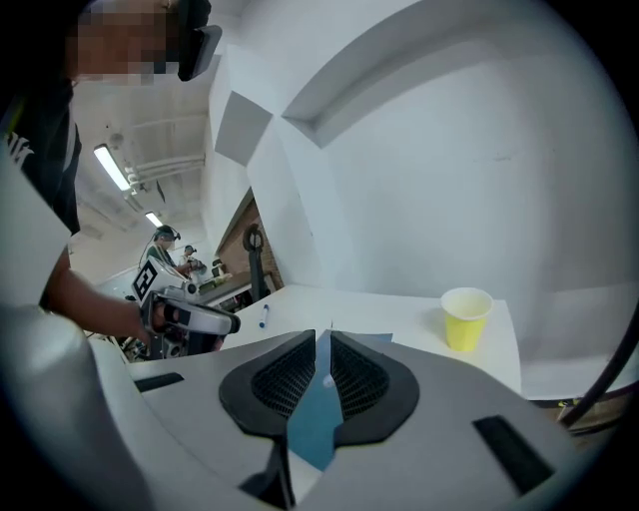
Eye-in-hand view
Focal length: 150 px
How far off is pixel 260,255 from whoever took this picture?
~0.806 m
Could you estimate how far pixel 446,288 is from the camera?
~0.406 m
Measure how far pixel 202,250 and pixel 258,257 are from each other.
~4.210 m
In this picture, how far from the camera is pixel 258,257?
~0.802 m
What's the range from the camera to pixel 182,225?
~3.577 m
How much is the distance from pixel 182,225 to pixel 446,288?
~5.712 m
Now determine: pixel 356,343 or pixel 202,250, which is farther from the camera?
pixel 202,250
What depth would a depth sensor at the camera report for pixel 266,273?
~1.435 m
